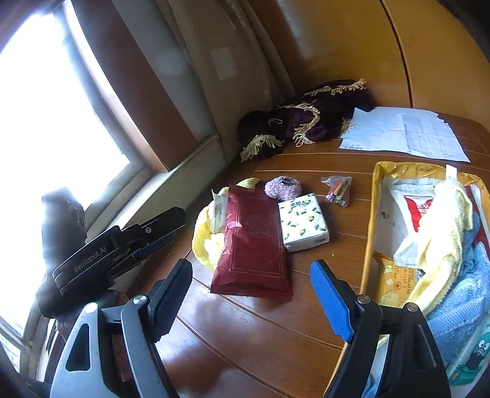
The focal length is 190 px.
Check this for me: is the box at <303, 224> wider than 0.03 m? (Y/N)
Y
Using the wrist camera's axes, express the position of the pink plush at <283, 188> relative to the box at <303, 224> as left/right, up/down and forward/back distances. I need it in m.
left by 0.014 m; up by 0.049 m; forward by 0.061 m
